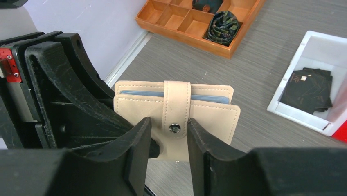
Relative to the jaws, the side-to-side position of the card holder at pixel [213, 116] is 3.8 centimeters right.
